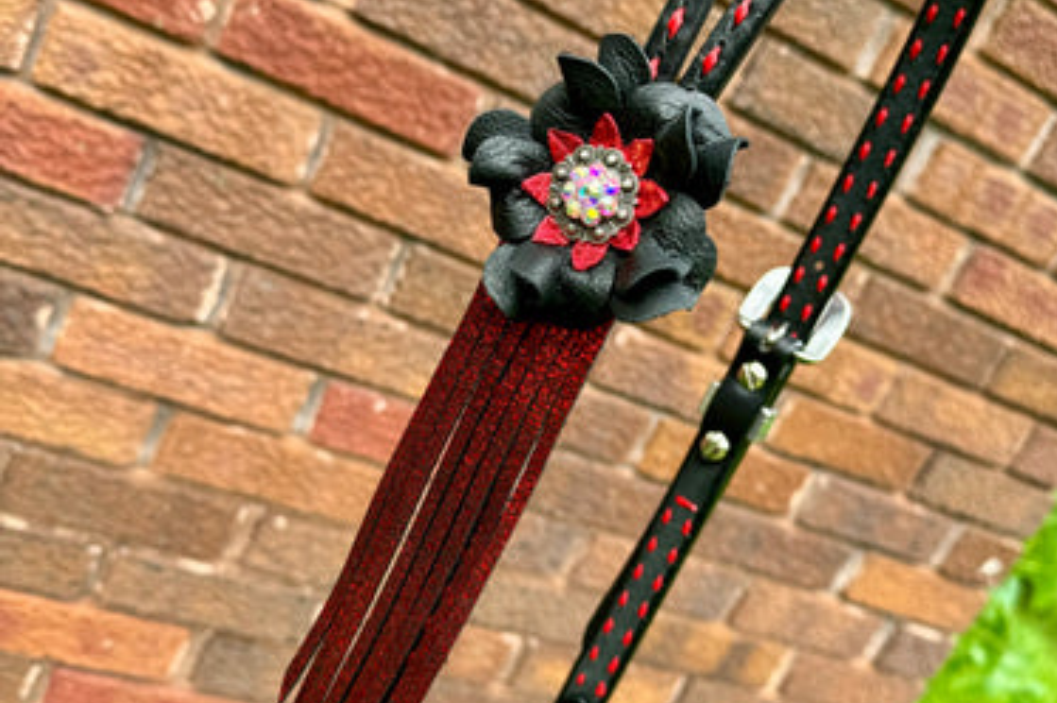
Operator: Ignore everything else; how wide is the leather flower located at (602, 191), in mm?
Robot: I'd say 91 mm.
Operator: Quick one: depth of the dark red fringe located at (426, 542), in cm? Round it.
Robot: It's about 61 cm away.
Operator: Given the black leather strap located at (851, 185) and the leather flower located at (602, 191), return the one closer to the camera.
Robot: Pretty sure it's the leather flower.
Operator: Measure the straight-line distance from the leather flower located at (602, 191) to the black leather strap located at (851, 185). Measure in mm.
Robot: ~137 mm
